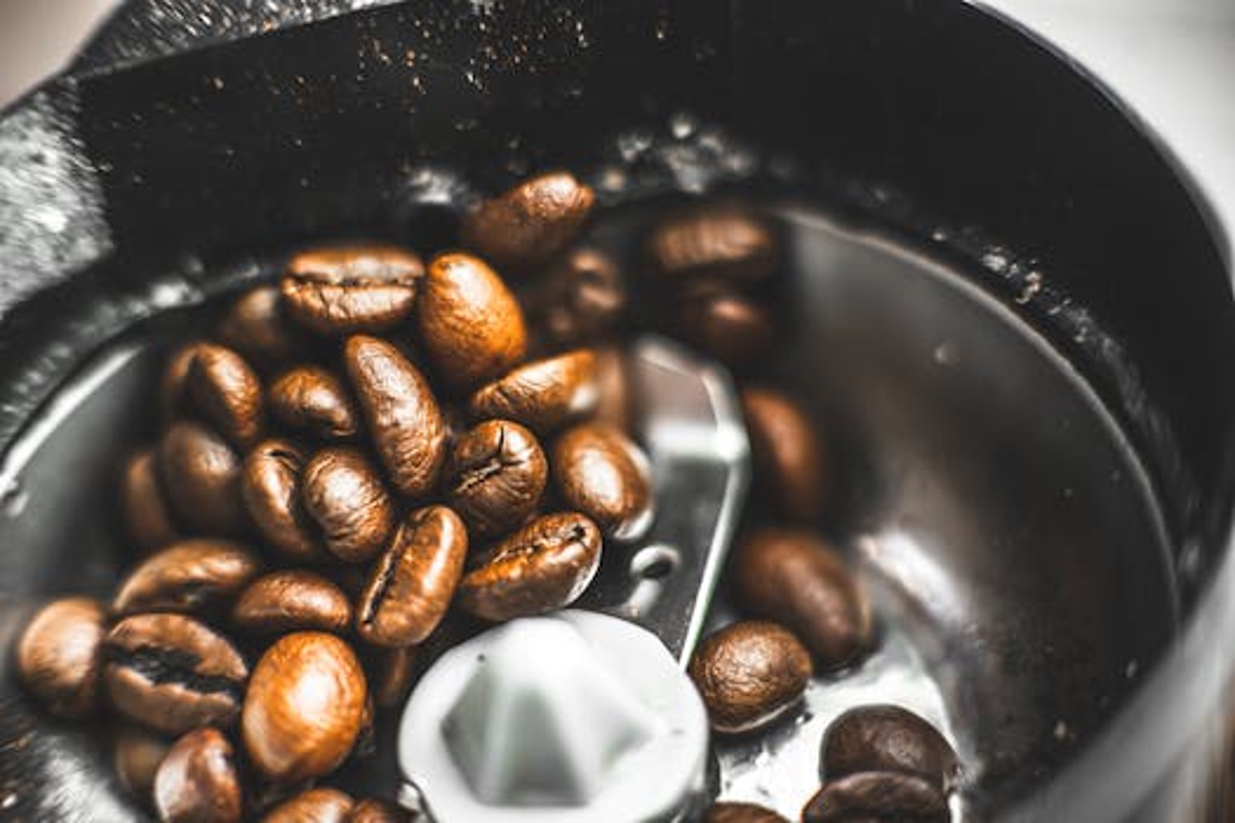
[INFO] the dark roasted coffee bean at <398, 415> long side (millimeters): 11
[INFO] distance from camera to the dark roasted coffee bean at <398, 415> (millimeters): 133
